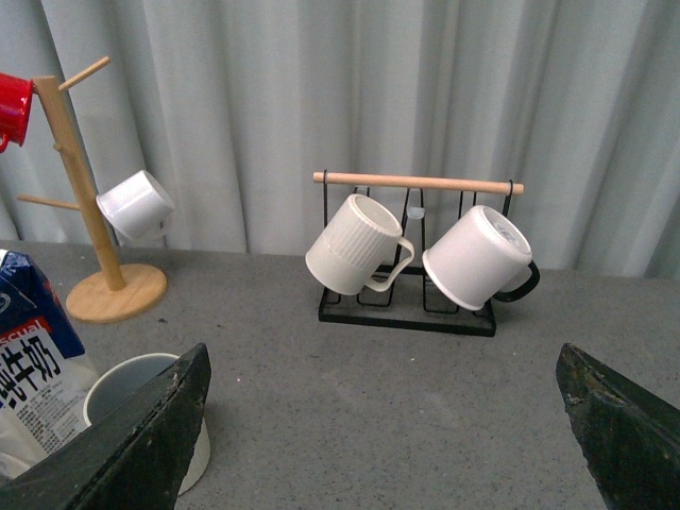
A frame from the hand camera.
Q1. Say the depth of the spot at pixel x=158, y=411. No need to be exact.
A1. Roughly 7cm.

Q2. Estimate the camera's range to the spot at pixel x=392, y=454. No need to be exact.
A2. Roughly 39cm.

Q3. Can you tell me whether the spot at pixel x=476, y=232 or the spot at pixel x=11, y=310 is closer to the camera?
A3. The spot at pixel x=11, y=310.

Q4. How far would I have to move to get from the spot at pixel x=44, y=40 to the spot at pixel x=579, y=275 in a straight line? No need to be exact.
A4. Roughly 82cm.

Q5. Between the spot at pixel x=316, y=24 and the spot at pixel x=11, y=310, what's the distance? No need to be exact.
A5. Roughly 44cm.

